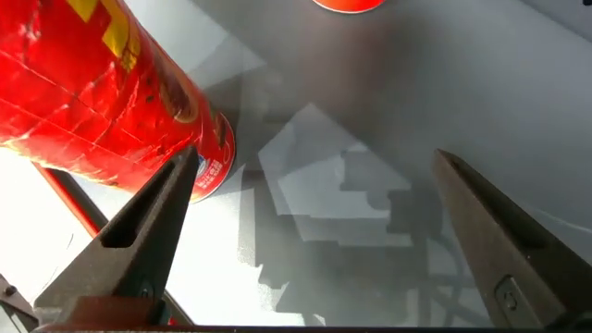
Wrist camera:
> Checking: how far is the point at [472, 124] from my camera right now? In mm, please. Use a full sentence.
The range from the camera to the point at [472, 124] is 201 millimetres.
> need distance the point at [66, 94] to the point at [356, 182]
In mm, please. Use a full sentence.
The actual distance between the point at [66, 94] and the point at [356, 182] is close to 153 millimetres.
> Tell me which of the point at [234, 184] and the point at [187, 48] sits nearer to the lens. Use a full sentence.
In the depth comparison of the point at [234, 184] and the point at [187, 48], the closer one is the point at [234, 184].
> I'd like the distance from the camera to the point at [66, 94]. In mm, please. Use a full sentence.
From the lens, the point at [66, 94] is about 80 millimetres away.
> How far would I have to move to get from the point at [234, 184] to the point at [187, 48] in a straight line? In mm, please. Use a full sentence.
As the crow flies, the point at [234, 184] to the point at [187, 48] is 111 millimetres.
